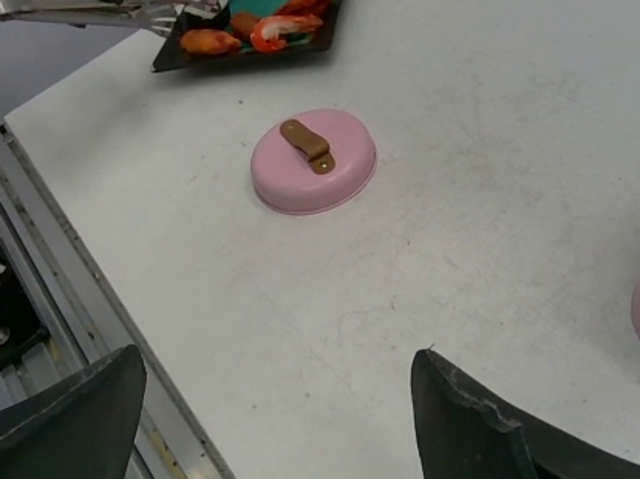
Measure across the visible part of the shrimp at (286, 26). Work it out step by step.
Real size ≈ 6.5 cm
Edge pixels: (252, 44), (308, 16)
Size in pixels = √((308 − 252)² + (44 − 16)²) = 63 px
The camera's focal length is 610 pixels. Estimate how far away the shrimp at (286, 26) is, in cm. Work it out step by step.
Distance from the camera = focal length × real size ÷ size in pixels = 610 × 6.5 ÷ 63 = 62.9 cm
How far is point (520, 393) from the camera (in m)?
0.37
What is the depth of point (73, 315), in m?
0.52
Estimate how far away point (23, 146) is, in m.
0.69
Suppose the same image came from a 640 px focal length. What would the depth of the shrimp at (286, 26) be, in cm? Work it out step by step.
Distance from the camera = focal length × real size ÷ size in pixels = 640 × 6.5 ÷ 63 = 66.0 cm
